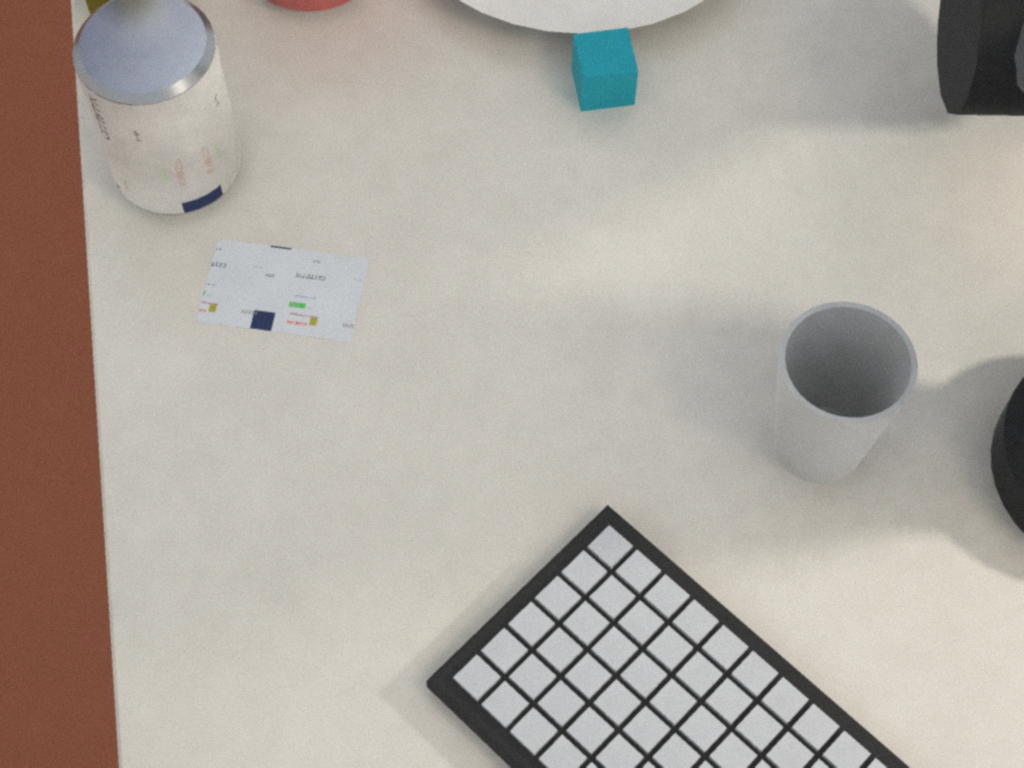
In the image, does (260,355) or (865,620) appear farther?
(260,355)

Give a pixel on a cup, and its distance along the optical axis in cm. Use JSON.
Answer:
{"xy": [842, 381], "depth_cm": 89.7}

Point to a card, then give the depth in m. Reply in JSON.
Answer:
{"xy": [283, 290], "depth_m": 0.955}

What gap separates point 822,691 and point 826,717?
0.050 ft

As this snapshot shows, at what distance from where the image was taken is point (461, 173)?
3.258 ft

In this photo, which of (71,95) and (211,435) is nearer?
(211,435)

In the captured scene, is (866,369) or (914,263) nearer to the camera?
(866,369)

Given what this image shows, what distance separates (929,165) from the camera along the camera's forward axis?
99.7 cm

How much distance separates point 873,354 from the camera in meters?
0.867

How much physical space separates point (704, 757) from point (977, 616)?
162 millimetres

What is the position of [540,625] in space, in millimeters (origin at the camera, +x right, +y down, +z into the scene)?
(14, 118, 848)

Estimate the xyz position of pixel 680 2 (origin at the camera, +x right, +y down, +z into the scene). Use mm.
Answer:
(100, -226, 1026)

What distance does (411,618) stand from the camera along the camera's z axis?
2.845 feet

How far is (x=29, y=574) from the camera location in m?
1.691

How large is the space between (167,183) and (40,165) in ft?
3.393

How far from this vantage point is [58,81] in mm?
1971

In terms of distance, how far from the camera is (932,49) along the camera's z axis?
40.80 inches

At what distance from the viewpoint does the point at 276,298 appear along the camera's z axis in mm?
953

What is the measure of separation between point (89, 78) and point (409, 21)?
0.229m
